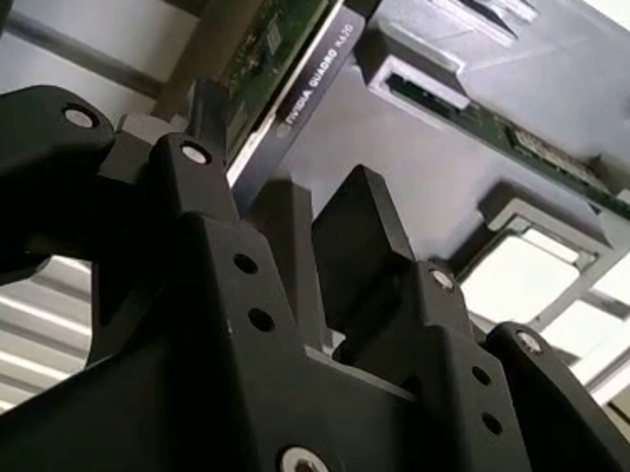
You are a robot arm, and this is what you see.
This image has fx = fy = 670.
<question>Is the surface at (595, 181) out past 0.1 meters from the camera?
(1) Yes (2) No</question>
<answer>(1)</answer>
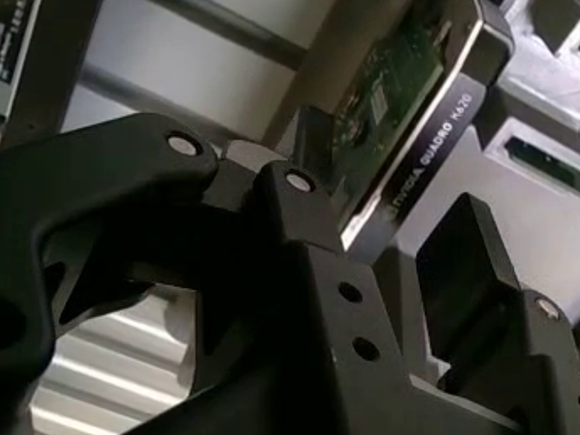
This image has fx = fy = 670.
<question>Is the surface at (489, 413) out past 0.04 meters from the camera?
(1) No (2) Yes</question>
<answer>(2)</answer>
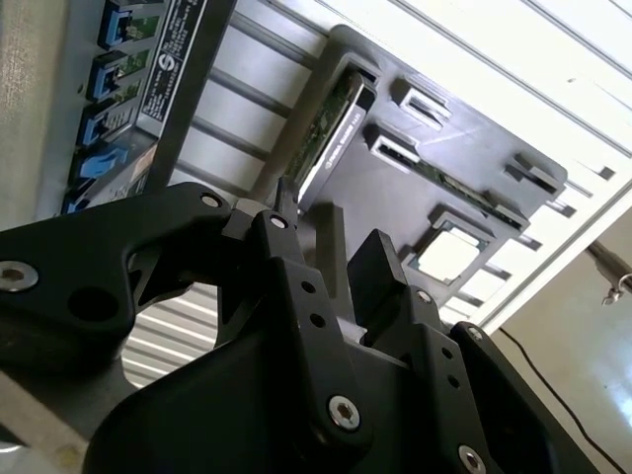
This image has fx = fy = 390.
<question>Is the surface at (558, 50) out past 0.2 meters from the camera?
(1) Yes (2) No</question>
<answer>(1)</answer>
